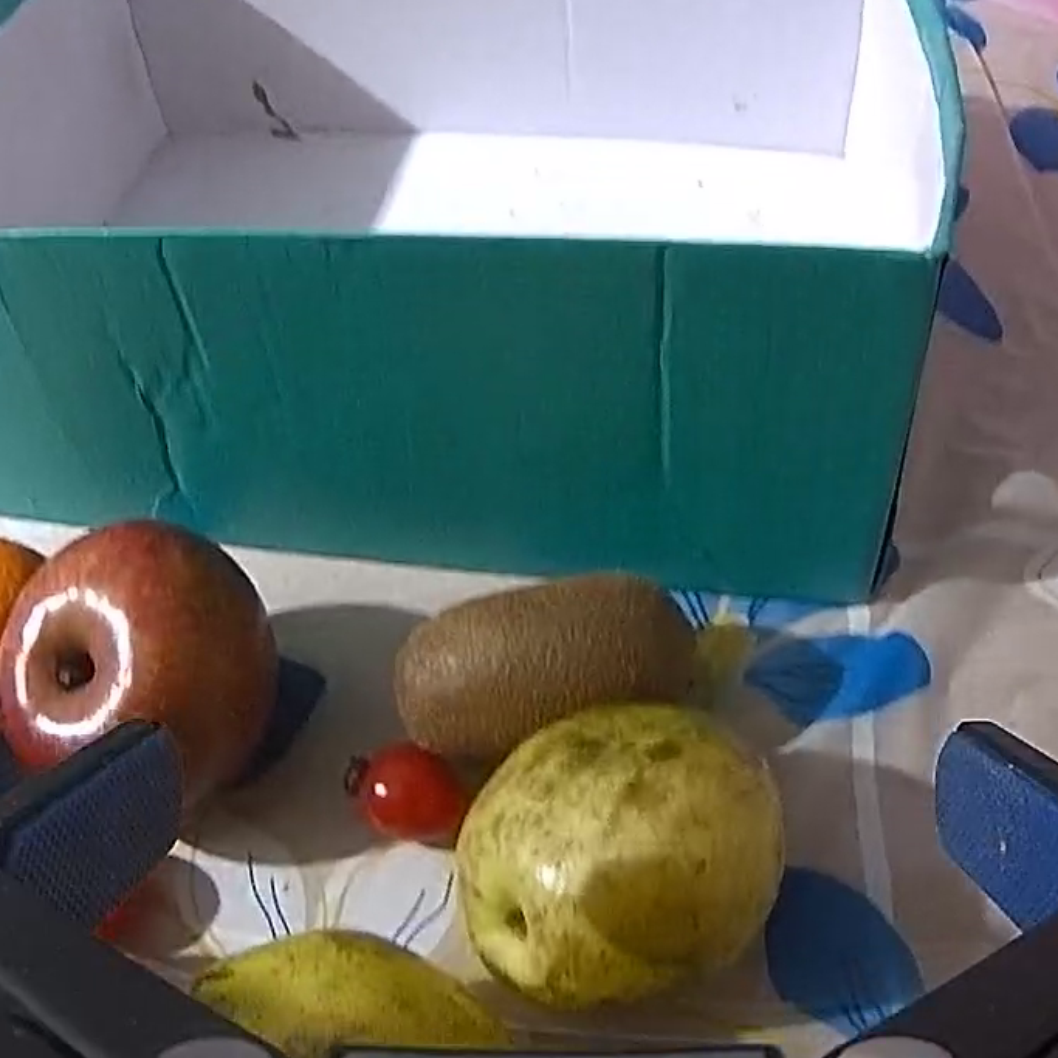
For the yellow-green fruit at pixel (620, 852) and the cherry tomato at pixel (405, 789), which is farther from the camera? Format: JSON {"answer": "cherry tomato"}
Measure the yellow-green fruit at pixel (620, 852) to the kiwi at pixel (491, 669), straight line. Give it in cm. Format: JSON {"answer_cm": 5.8}
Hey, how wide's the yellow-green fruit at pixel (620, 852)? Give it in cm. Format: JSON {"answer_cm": 5.9}
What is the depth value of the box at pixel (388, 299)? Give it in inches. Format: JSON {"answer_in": 8.8}
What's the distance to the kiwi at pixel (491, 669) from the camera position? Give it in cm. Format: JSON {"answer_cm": 23.4}
